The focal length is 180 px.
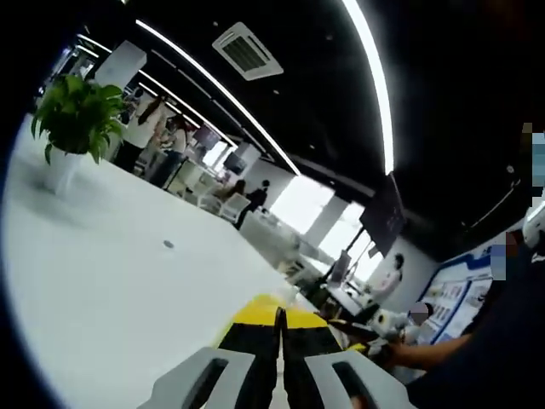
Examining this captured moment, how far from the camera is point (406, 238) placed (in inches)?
140.70

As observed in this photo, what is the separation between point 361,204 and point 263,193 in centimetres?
266.8

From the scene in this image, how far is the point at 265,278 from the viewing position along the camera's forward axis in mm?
823

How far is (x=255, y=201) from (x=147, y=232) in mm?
3234

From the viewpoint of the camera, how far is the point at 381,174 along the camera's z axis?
10.255 ft

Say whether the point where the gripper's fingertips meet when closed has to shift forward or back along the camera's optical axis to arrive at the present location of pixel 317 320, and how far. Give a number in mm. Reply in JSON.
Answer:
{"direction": "back", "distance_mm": 38}

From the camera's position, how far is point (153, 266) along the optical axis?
14.17 inches

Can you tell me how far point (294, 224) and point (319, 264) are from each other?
2.60 m

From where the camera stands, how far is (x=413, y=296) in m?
3.00

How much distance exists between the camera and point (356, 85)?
1652 millimetres

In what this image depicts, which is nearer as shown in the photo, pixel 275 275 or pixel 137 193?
pixel 137 193

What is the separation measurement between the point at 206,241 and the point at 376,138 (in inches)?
111.54

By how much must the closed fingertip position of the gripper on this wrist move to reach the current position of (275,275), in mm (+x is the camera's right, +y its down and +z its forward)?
(-31, 248, 828)

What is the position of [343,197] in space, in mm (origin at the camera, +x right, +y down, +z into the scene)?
(1754, -663, 4871)

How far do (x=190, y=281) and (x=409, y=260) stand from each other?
4.44 metres

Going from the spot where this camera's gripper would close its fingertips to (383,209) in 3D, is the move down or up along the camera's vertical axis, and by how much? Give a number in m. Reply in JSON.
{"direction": "up", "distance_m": 0.118}

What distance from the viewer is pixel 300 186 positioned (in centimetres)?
556.4

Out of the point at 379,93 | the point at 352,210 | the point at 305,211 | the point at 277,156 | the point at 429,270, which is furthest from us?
the point at 277,156

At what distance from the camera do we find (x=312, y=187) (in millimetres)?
5389

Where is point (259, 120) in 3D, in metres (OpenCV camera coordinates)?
(-0.548, -2.459, 3.920)

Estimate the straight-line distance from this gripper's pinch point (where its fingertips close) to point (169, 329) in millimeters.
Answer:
284

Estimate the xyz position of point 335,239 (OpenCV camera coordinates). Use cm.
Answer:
(140.1, 47.8, 457.3)

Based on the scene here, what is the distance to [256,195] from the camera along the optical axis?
12.094ft

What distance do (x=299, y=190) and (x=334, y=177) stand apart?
131.1cm

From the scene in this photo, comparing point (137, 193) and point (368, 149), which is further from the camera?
point (368, 149)

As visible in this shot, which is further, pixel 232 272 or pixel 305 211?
pixel 305 211

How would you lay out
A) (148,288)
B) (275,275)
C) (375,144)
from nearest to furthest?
(148,288) < (275,275) < (375,144)
